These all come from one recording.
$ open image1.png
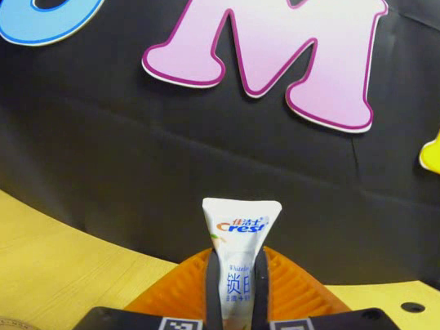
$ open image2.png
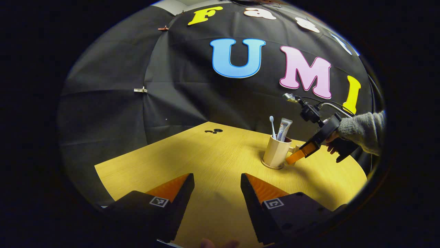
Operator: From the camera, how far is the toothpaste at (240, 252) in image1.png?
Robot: 13.2 cm
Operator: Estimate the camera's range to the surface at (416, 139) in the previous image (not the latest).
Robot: 35.8 cm
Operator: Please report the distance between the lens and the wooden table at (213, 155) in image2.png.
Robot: 38.5 cm
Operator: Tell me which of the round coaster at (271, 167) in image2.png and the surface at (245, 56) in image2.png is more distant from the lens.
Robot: the surface at (245, 56) in image2.png
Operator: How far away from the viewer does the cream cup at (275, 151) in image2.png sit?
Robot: 32.1 cm
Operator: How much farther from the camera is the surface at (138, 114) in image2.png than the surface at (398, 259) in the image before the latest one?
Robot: 15.2 cm
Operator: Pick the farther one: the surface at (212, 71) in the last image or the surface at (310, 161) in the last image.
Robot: the surface at (212, 71) in the last image
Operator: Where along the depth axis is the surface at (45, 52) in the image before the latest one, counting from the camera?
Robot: 33.5 cm
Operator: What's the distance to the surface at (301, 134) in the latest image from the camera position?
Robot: 55.9 cm
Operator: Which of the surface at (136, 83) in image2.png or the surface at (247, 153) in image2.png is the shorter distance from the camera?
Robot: the surface at (247, 153) in image2.png
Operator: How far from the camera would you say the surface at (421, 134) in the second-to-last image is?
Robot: 35.6 cm
